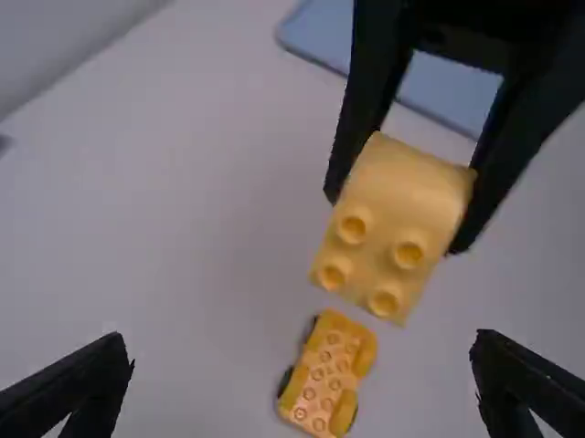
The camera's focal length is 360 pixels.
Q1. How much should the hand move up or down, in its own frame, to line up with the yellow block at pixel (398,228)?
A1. up: 3.0 cm

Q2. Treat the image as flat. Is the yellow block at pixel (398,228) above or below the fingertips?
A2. above

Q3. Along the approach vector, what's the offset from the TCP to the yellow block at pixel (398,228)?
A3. 1.3 cm

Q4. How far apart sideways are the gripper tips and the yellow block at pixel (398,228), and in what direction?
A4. right: 2.5 cm

